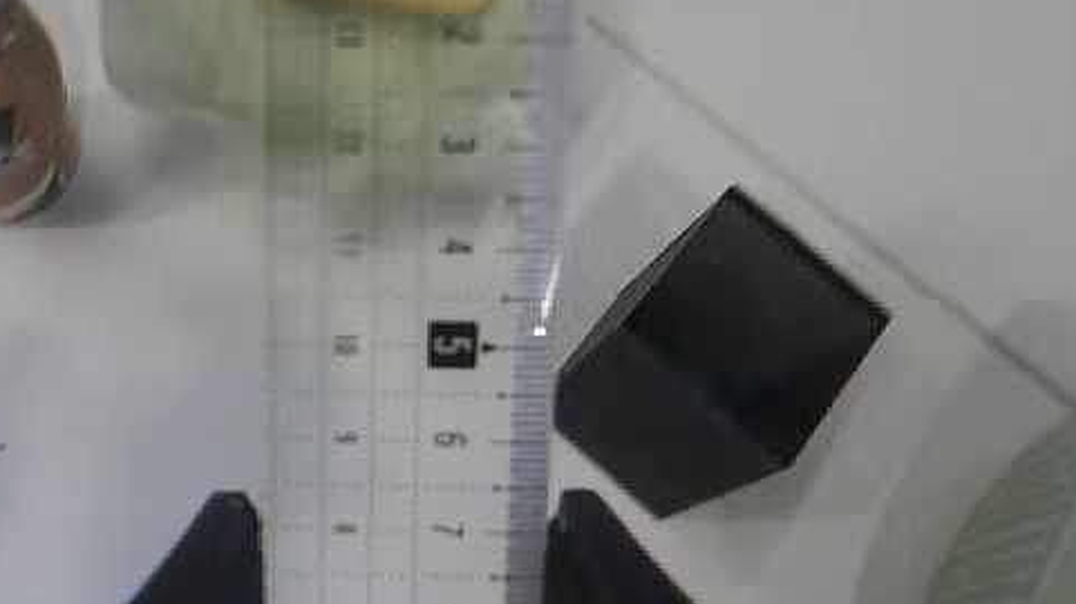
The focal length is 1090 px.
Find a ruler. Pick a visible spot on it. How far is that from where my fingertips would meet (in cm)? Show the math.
Where the fingertips would meet: pixel (396, 523), depth ~ 12.1 cm
Ruler: pixel (410, 267), depth ~ 10.5 cm
Ahead = object depth - fingertip depth = 10.5 - 12.1 = -1.6 cm
Right of the fingertips ~ 0.2 cm
Down from the fingertips ~ -2.8 cm
Straight-line distance = sqrt(ahead**2 + right**2 + down**2) = sqrt((-1.6)**2 + 0.2**2 + (-2.8)**2) = 3.2 cm
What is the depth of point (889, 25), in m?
0.563
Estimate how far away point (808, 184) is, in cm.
52.5
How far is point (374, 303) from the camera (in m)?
0.106
